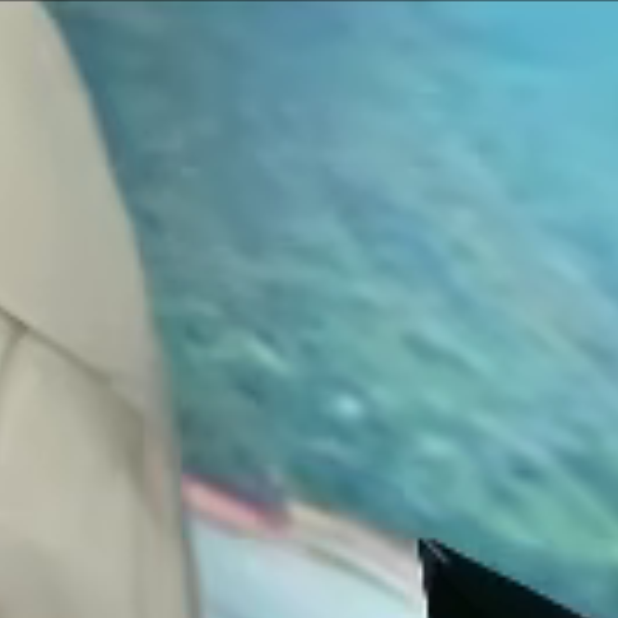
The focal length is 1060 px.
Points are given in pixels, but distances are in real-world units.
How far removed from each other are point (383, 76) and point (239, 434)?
0.210ft

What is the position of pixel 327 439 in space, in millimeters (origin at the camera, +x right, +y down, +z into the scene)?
(3, 22, 181)

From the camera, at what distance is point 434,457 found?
175 mm

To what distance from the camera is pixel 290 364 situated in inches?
7.25

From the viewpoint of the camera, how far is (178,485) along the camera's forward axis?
19.0 cm

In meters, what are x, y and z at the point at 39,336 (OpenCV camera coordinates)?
(-0.051, 0.005, 0.200)

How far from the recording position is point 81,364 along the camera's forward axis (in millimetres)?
197

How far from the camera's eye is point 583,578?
167mm

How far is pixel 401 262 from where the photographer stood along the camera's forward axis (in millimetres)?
179

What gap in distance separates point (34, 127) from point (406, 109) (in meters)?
0.071

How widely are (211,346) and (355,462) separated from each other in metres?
0.033

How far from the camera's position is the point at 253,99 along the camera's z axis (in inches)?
7.44

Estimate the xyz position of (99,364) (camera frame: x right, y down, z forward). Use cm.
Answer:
(-3.9, 1.0, 19.6)

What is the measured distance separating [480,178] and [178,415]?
2.57 inches

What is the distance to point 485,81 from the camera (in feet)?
0.579

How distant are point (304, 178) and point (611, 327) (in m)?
0.055

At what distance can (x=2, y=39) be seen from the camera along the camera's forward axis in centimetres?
20.5
